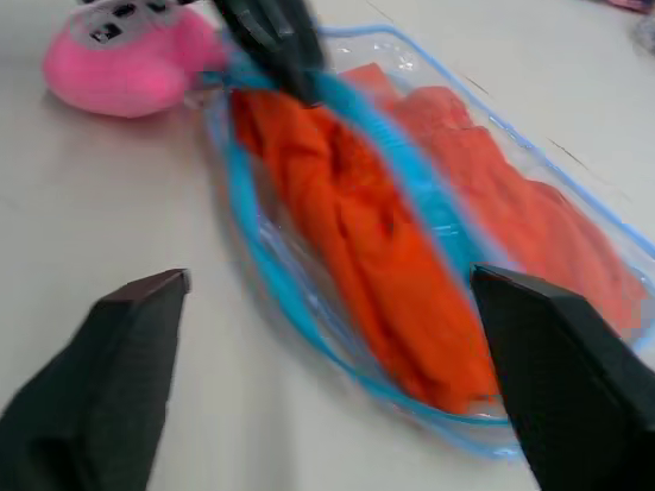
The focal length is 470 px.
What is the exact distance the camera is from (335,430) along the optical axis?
0.626ft

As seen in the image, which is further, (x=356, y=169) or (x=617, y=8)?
(x=617, y=8)

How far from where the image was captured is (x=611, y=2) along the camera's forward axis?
593 mm

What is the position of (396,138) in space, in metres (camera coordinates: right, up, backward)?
(0.024, 0.037, -0.163)

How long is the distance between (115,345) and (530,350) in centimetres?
6.4

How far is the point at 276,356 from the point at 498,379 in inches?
5.10

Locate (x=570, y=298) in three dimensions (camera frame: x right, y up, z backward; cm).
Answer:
(3.8, -0.8, -7.4)

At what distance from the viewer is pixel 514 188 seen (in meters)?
0.26

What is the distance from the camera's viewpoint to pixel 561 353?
69 millimetres

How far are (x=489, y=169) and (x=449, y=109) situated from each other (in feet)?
0.18

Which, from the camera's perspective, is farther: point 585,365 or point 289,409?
point 289,409

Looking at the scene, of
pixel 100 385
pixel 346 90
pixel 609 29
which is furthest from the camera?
pixel 609 29

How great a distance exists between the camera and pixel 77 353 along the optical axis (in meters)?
0.06

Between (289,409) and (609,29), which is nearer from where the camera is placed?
(289,409)

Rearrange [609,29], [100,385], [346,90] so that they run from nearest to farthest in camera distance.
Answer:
[100,385], [346,90], [609,29]

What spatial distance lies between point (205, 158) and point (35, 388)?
216 millimetres

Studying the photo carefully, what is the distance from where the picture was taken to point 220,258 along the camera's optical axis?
8.95 inches

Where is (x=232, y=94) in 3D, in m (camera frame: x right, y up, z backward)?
(-0.052, 0.082, -0.253)

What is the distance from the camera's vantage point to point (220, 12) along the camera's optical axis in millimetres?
186

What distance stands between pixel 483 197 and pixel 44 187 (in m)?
0.23

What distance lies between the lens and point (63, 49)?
23.1 centimetres

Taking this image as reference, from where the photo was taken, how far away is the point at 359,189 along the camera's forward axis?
216 mm

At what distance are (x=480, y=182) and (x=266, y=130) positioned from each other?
11.8 centimetres
